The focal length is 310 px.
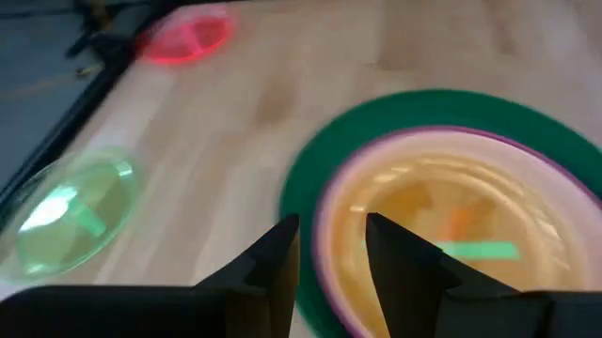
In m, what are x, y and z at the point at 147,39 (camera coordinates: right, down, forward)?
(-0.262, -0.221, 0.505)

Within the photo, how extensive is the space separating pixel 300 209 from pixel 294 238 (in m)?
0.168

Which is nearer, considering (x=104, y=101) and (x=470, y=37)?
(x=470, y=37)

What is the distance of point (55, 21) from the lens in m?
2.541

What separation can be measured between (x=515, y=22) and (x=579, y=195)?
280mm

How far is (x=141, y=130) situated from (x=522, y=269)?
1.354 feet

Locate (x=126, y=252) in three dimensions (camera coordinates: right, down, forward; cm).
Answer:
(-16.9, 7.7, 28.8)

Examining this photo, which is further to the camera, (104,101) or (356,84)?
(104,101)

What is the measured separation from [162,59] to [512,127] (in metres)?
0.468

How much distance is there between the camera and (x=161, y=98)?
0.414 m

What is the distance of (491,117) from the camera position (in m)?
0.267

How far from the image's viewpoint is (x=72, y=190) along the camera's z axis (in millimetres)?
345

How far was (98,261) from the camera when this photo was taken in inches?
11.31

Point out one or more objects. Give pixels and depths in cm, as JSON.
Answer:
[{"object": "translucent lime plate", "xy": [77, 216], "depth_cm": 32.2}]

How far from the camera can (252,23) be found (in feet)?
1.593

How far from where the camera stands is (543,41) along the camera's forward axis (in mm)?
354

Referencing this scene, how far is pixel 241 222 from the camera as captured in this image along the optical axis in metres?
0.286

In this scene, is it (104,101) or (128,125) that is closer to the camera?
(128,125)
